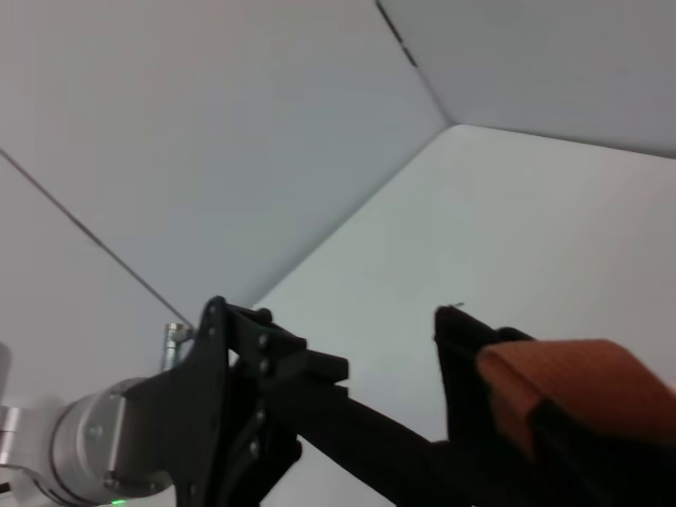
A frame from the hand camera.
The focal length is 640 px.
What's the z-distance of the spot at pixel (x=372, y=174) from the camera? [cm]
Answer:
78.3 centimetres
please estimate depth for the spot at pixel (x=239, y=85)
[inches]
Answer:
26.8 inches
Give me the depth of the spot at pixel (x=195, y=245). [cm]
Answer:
71.4 centimetres
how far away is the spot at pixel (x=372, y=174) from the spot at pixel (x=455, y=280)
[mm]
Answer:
251 millimetres
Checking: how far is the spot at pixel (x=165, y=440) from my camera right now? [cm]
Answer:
21.9 centimetres
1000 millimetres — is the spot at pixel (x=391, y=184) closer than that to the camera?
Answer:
yes
